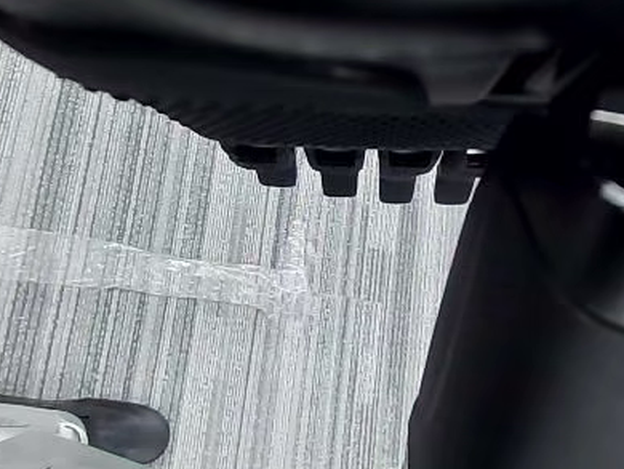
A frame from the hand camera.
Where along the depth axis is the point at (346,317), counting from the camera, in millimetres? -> 635
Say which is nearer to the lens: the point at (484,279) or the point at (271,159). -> point at (484,279)
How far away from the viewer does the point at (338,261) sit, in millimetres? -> 644
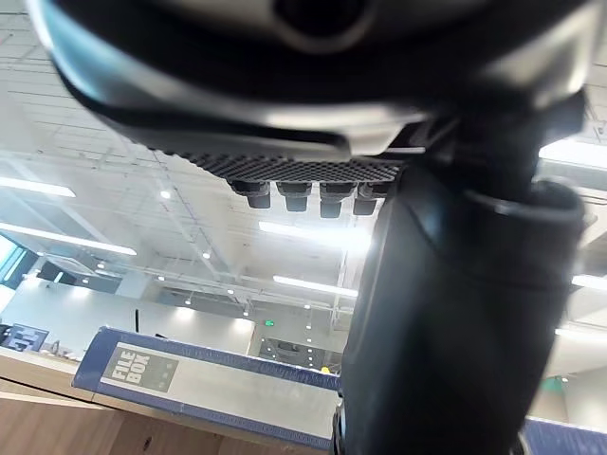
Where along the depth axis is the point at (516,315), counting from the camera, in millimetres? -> 44
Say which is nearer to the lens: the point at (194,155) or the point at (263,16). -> point at (263,16)
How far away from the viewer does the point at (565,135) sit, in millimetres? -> 45
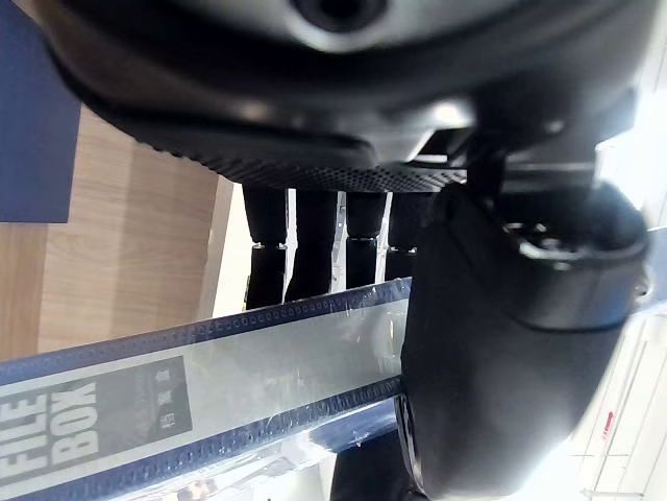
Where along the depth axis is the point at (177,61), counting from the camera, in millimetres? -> 42
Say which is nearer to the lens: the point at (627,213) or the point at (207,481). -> point at (627,213)
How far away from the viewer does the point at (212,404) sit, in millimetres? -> 77
